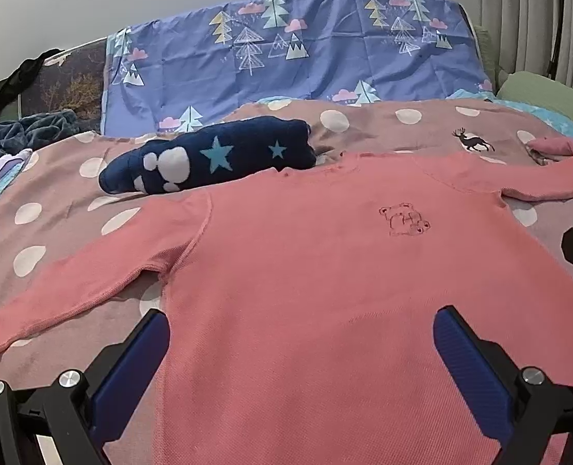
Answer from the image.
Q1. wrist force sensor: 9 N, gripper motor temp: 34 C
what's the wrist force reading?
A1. 9 N

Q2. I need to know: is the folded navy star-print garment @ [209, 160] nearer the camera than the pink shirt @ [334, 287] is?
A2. no

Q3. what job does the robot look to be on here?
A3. It looks like it's handling or folding clothes laid out on a bed.

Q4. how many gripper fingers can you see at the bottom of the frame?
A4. There are two gripper fingers.

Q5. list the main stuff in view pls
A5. A coral-pink long-sleeved top, a folded navy star-print fabric item, a polka-dot bedspread, blue tree-print fabric and the gripper fingers.

